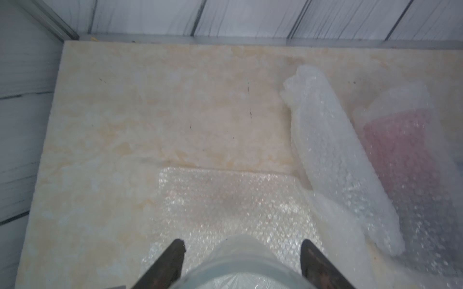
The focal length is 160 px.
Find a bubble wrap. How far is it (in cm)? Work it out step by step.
Location: (327, 146)
Opposite edges: (309, 180), (365, 152)
Apparent size = √((365 − 309)² + (180 − 152)²) = 63 px
Actual size ≈ 8.9 cm
Distance from the camera = focal length × actual size ÷ apparent size = 160 × 8.9 ÷ 63 = 22.6 cm
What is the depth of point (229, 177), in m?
0.305
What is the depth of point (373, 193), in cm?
22.7
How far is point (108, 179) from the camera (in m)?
0.301
